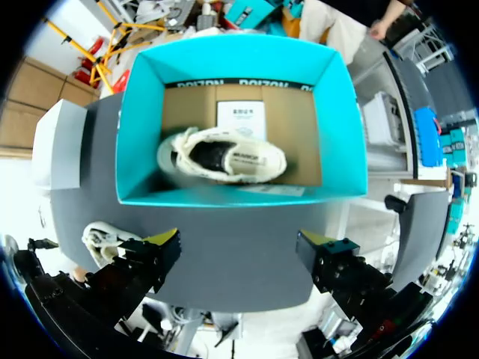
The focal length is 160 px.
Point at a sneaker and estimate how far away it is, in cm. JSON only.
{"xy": [217, 153], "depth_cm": 26.9}
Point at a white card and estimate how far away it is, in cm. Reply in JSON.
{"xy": [243, 116], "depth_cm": 34.6}
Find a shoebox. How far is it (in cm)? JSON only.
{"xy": [175, 91], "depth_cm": 33.7}
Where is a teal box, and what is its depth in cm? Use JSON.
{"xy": [172, 63], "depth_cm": 24.8}
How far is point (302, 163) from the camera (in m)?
0.344
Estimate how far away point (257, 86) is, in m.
0.341
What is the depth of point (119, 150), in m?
0.195
